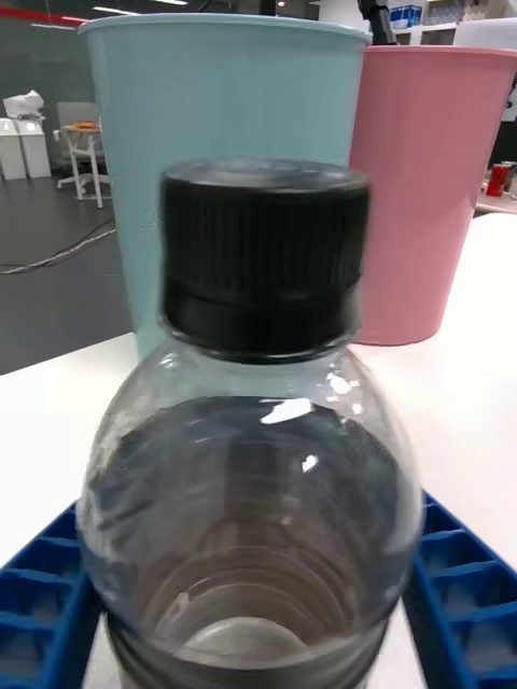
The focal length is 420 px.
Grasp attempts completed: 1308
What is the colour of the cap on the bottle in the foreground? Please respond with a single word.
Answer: Black
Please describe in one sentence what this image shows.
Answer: A clear bottle with a black cap is positioned between blue gripper fingers, with a light blue bin and a pink bin standing behind it on a white surface.
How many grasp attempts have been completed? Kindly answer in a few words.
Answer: 1308 grasp attempts
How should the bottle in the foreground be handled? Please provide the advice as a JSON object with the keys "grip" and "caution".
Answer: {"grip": "Hold the body firmly from both sides with moderate force.", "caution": "Keep it upright and avoid squeezing it excessively."}
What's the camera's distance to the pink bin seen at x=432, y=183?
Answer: About 30.4 centimeters
